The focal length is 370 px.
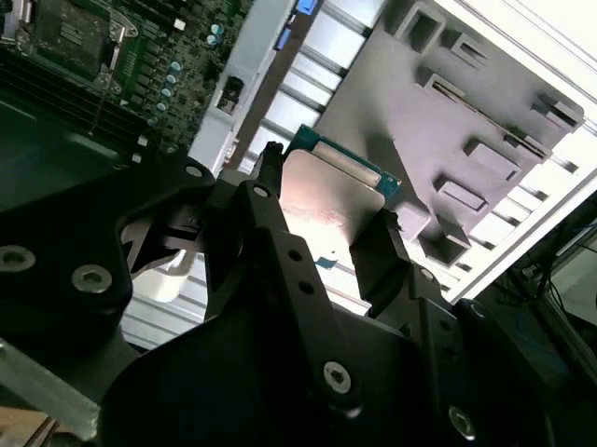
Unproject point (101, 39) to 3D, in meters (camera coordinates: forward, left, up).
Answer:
(0.320, 0.171, 0.160)

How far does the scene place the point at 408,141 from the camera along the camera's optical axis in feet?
1.225

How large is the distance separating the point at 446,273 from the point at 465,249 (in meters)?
0.085

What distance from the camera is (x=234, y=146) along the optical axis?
1.183 ft

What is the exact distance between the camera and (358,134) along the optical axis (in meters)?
0.372

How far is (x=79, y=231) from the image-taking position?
0.070 m

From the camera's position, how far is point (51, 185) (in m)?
0.303

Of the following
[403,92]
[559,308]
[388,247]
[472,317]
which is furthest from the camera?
[559,308]

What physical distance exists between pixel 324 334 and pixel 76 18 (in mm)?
367

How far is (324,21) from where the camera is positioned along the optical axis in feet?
1.065

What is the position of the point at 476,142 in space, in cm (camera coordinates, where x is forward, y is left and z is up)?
(36.8, -17.9, 8.0)

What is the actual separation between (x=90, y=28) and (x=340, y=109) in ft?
0.765

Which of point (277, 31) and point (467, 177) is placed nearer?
point (277, 31)

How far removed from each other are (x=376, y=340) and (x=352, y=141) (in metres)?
0.315

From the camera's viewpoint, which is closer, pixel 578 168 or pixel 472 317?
pixel 472 317

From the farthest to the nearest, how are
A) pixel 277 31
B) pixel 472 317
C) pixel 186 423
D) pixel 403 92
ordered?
pixel 403 92 → pixel 277 31 → pixel 472 317 → pixel 186 423

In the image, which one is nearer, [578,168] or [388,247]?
[388,247]

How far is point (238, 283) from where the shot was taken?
90 millimetres

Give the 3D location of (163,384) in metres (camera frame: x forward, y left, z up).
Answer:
(0.056, 0.020, -0.025)

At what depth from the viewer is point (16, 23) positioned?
312mm

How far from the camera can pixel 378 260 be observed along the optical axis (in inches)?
5.36

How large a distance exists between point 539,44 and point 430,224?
0.658 feet

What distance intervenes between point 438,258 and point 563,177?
0.157 m
